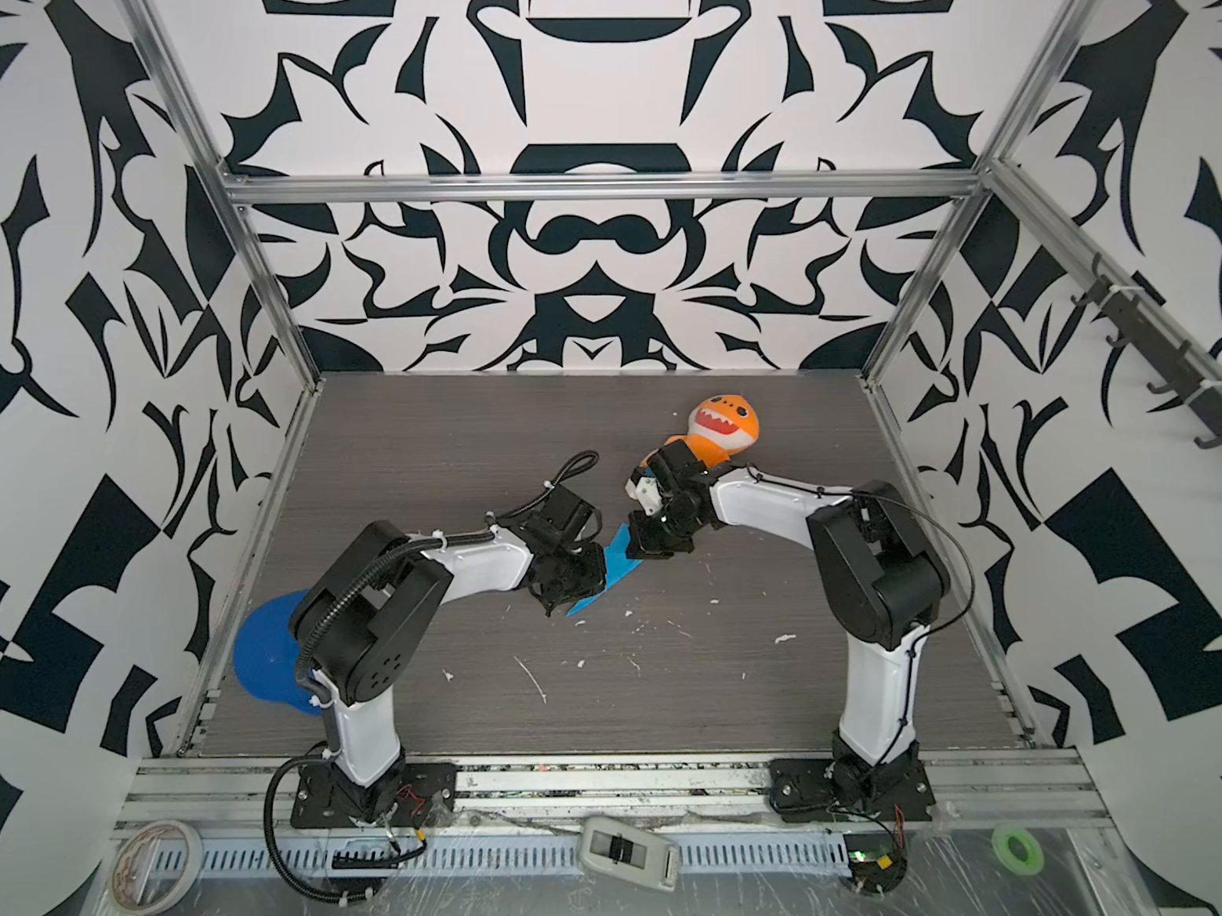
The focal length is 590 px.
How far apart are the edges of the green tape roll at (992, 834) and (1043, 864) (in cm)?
5.7
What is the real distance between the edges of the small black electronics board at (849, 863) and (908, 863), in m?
0.065
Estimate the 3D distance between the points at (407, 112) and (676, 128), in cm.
40.5
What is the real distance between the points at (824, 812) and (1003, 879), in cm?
20.6
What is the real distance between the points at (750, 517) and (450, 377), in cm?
75.8
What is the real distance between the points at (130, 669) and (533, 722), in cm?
53.0
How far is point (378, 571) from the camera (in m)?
0.459
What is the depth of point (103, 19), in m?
0.736
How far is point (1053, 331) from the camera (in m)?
0.834
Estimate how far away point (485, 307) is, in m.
1.172
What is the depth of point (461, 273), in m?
1.105
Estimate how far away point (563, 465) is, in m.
0.796
